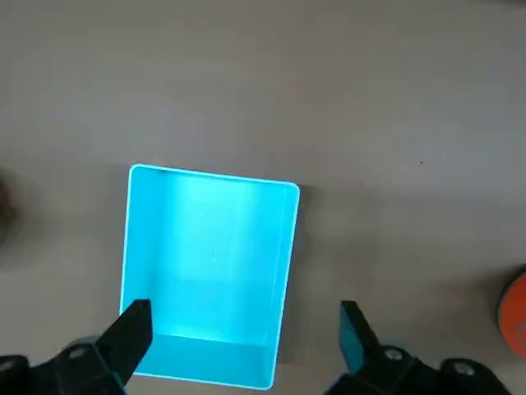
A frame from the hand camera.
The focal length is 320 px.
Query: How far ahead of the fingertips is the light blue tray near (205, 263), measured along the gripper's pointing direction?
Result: 15.6 inches.
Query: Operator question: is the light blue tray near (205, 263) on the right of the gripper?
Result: Nope.
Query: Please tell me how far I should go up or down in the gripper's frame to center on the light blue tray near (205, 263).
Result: Down: 4.3 inches.
